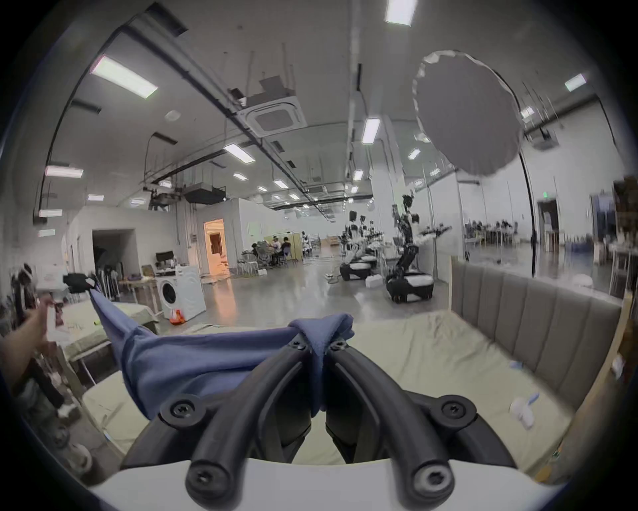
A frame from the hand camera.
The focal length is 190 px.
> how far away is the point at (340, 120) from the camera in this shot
Roughly 5.81 meters.
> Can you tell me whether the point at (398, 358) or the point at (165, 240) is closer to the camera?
The point at (398, 358).
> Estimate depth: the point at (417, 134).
Roughly 6.42 meters.
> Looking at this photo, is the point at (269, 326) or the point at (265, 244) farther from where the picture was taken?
The point at (265, 244).
